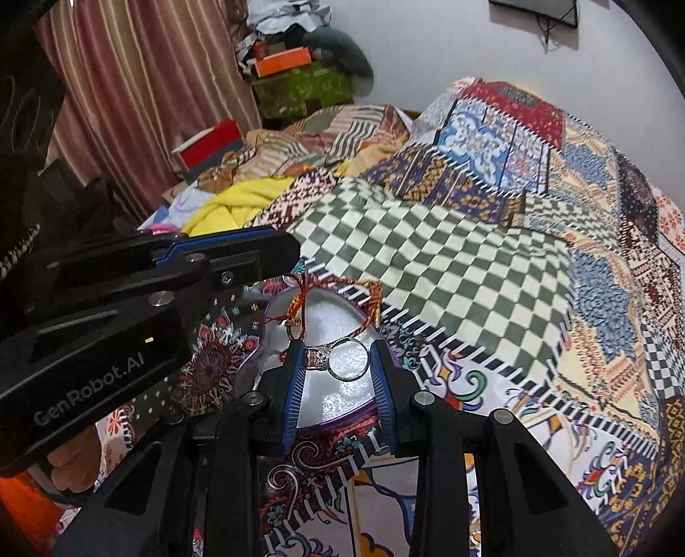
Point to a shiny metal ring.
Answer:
[348,359]

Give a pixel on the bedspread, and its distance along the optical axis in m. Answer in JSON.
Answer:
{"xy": [450, 274], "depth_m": 0.183}

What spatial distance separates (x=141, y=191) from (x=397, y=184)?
155.5 centimetres

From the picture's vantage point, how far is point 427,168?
0.358m

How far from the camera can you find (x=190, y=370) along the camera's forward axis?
212mm

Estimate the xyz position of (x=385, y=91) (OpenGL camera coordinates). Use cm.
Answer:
(30.9, 113.0, -124.5)

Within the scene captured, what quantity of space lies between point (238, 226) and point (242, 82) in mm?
1478

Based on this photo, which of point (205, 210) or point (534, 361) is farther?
point (205, 210)

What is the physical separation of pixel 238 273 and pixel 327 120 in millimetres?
979

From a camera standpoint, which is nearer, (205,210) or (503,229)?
(503,229)

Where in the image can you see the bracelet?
(342, 295)

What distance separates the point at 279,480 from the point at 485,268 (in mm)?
207

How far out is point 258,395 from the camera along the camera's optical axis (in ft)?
0.256

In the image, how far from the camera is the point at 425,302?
176 millimetres

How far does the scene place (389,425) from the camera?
7.3 cm

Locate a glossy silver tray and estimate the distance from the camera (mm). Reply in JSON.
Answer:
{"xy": [342, 403], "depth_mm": 125}

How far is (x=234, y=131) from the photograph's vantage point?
909mm

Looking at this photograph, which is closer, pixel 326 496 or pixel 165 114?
pixel 326 496

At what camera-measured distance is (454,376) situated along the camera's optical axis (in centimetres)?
14.8

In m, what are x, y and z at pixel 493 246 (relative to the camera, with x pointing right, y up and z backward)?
(0.134, 0.031, -0.192)

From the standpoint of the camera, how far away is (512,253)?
179mm
